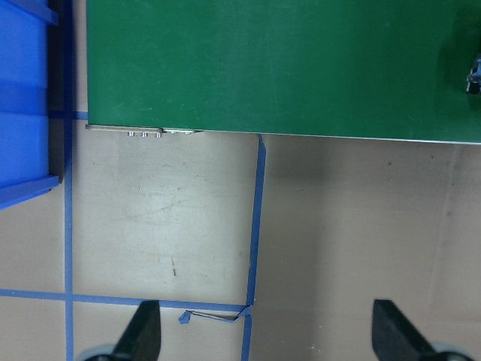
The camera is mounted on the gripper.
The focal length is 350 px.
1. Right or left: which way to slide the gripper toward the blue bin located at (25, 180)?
left
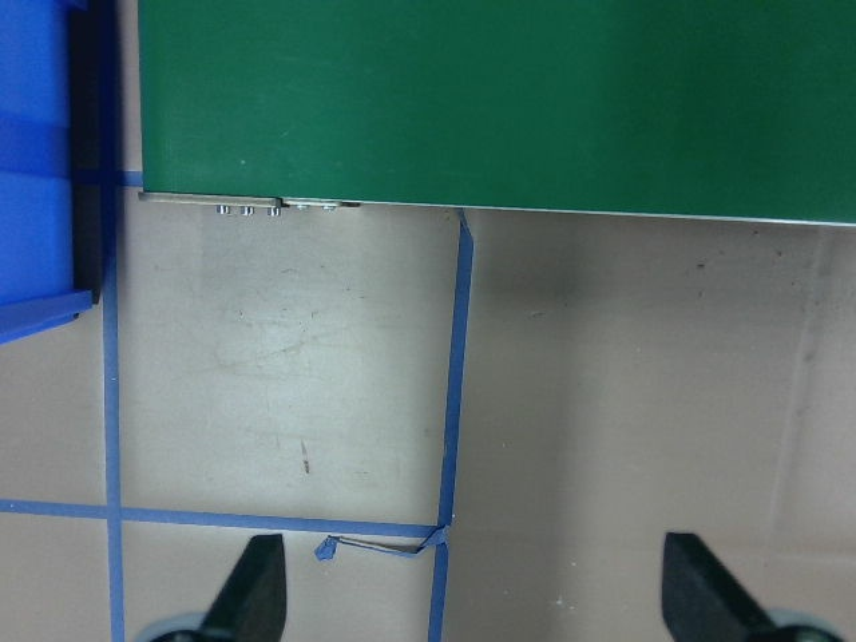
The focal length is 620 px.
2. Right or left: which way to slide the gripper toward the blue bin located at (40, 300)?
left
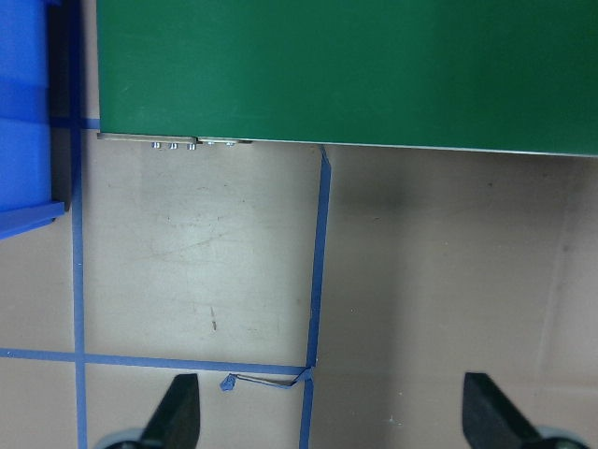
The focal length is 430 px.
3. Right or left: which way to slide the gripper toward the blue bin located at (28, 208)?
left
